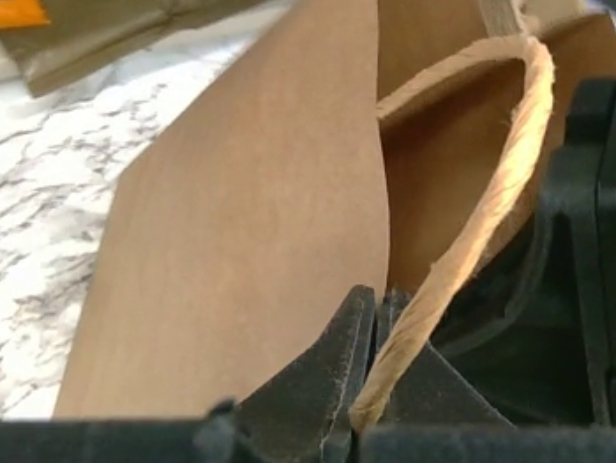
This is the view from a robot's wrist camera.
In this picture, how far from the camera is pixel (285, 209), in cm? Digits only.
19.3
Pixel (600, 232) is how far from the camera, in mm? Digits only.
132
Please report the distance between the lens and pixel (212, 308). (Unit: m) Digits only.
0.213
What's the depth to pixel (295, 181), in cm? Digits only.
19.2
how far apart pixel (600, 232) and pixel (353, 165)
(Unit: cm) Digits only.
6.3
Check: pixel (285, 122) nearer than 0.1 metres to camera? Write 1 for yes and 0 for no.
0
